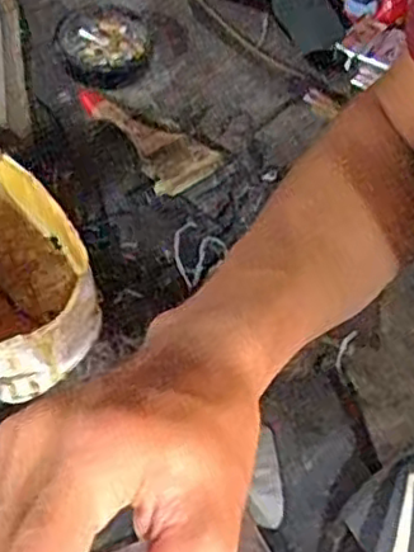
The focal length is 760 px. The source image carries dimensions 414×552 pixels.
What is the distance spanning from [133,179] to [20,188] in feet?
0.521

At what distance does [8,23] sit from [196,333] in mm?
568

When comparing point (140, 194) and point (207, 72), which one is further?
point (207, 72)

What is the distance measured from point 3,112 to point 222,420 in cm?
52.6

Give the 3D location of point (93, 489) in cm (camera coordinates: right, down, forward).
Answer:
(-3.2, 5.9, 21.8)

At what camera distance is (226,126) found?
29.63 inches

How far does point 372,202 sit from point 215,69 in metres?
0.449

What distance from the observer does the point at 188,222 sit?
68.6cm

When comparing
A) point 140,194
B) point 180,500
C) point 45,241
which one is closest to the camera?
point 180,500

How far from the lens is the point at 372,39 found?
75.7 centimetres

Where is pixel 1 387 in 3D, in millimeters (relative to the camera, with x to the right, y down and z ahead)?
(-148, 80, 550)

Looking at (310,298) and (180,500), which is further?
(310,298)

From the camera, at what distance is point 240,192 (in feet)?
2.336

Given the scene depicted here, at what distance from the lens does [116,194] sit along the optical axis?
70.1 centimetres

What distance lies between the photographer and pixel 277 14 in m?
0.824

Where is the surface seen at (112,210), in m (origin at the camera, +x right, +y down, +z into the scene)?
(-0.087, -0.061, 0.692)

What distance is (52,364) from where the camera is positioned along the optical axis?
0.558 metres

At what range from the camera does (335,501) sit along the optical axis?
1.850 feet

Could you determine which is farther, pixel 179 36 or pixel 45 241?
pixel 179 36

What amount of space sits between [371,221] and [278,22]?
0.502 meters

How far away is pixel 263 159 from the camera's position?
734mm

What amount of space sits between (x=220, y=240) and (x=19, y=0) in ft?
1.158

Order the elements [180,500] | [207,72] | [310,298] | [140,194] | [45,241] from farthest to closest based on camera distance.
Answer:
[207,72], [140,194], [45,241], [310,298], [180,500]
